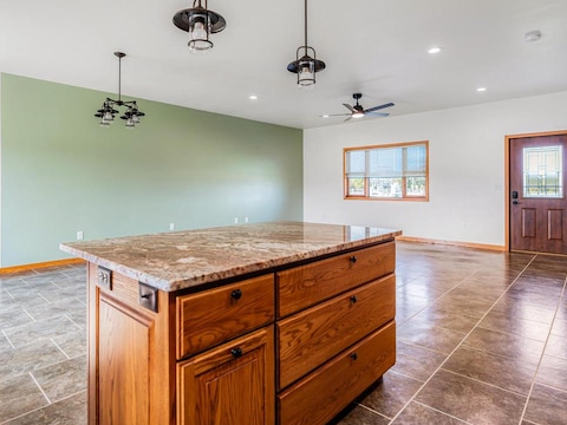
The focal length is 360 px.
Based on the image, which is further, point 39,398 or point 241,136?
point 241,136

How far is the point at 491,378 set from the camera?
2246mm

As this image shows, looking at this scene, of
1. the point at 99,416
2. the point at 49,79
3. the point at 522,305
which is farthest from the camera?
the point at 49,79

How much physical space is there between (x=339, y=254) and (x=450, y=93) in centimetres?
521

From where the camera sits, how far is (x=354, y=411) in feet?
6.20

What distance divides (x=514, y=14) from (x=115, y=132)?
204 inches

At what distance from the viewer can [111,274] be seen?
4.15ft

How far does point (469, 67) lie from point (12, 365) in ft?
17.8

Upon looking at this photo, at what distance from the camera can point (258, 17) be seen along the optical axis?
308 centimetres

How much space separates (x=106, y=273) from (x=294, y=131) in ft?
26.3

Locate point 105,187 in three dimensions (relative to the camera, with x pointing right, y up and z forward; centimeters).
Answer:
(-276, 40, 541)

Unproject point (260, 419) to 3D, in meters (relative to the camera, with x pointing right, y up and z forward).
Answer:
(-0.09, -0.74, 1.30)

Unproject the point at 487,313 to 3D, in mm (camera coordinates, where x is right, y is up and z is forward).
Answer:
(1793, -889, 3325)

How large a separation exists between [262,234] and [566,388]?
6.25 ft

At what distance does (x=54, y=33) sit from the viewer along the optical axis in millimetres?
3295

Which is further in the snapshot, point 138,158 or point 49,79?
point 138,158

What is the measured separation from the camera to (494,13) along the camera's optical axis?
3.15 metres

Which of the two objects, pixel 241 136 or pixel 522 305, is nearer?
pixel 522 305

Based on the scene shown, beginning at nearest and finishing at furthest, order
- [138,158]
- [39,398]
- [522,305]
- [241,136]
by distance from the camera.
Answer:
[39,398], [522,305], [138,158], [241,136]

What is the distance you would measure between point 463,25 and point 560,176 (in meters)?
3.92

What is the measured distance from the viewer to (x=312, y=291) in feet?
5.00

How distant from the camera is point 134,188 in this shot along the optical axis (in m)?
5.77

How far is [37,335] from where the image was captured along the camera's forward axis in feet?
8.85
